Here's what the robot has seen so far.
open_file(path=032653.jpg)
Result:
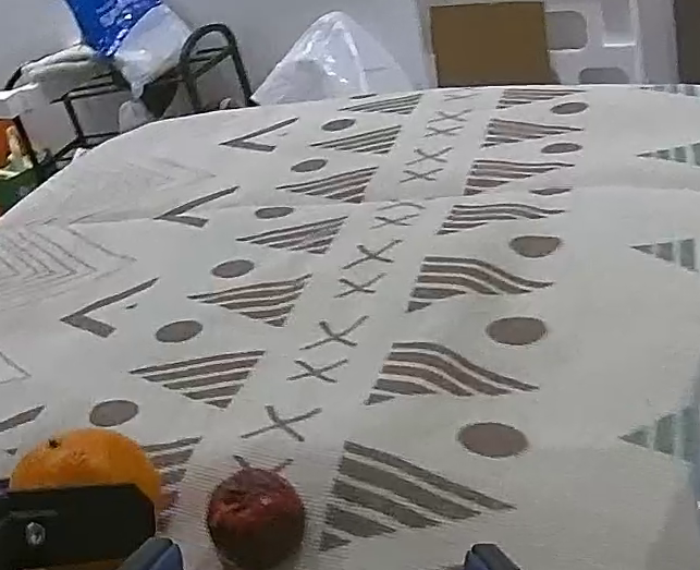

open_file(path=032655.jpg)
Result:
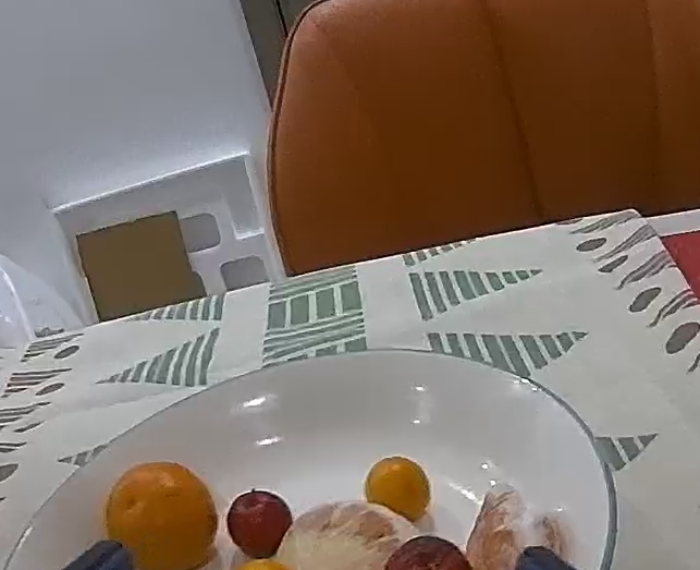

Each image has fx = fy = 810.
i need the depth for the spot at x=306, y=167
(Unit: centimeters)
I'd say 66.9 cm.
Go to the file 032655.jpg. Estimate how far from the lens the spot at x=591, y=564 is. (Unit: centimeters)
Approximately 20.3 cm.
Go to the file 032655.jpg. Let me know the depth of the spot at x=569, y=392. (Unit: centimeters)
It's 33.6 cm away.
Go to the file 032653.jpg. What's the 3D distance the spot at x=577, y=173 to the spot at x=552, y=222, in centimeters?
Estimated: 4.7 cm.
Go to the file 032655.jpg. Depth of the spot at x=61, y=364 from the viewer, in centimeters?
It's 49.8 cm away.
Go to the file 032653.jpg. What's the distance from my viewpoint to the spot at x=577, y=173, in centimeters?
Roughly 33.3 cm from the viewpoint.
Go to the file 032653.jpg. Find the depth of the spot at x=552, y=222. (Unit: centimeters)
It's 29.9 cm away.
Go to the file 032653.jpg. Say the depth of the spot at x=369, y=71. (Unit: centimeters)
The spot at x=369, y=71 sits about 159.4 cm away.
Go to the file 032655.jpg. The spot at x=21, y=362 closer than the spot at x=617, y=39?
yes
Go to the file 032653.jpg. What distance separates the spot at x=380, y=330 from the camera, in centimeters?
Estimated at 26.9 cm.
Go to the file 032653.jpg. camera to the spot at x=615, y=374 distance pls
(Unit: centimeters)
It's roughly 22.6 cm from the lens.
